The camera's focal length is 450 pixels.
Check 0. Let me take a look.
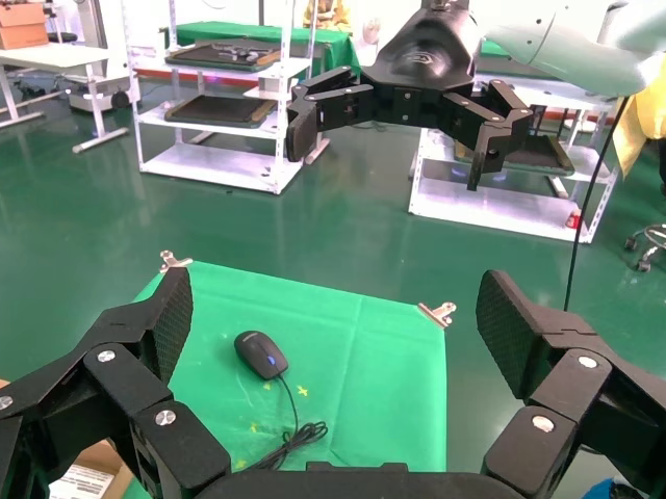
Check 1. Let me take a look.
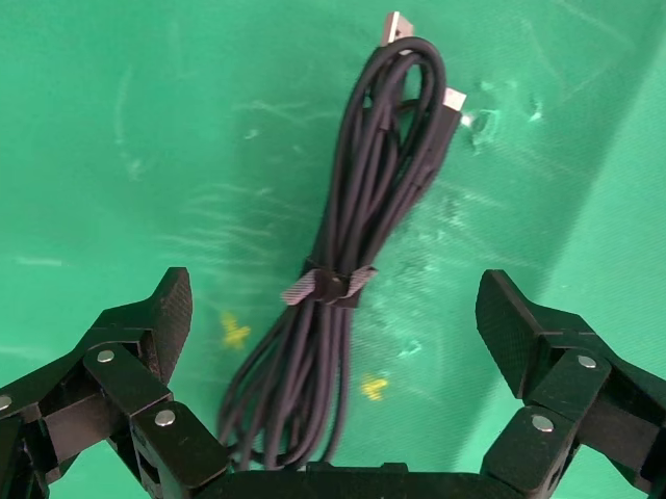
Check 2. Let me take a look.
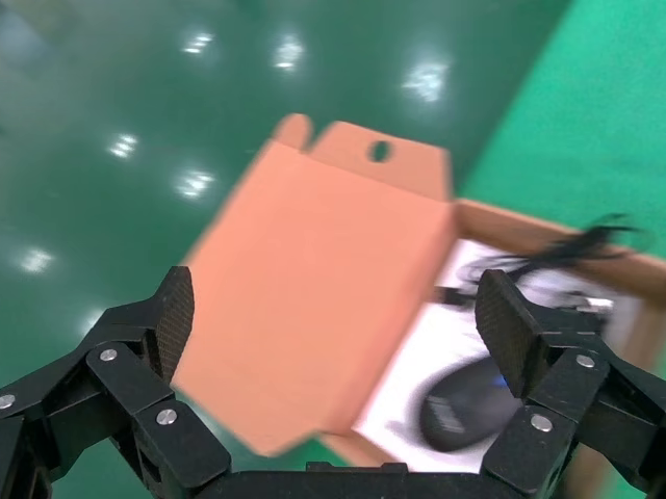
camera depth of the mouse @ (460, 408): 376 mm.
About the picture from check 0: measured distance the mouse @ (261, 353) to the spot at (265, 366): 21 mm.
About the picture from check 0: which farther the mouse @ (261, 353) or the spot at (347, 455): The mouse @ (261, 353).
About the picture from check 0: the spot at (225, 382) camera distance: 685 mm.
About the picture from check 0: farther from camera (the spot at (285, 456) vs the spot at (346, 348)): The spot at (346, 348).
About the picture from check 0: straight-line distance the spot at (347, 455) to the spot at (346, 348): 192 mm.
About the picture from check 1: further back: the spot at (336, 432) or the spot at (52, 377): The spot at (336, 432).
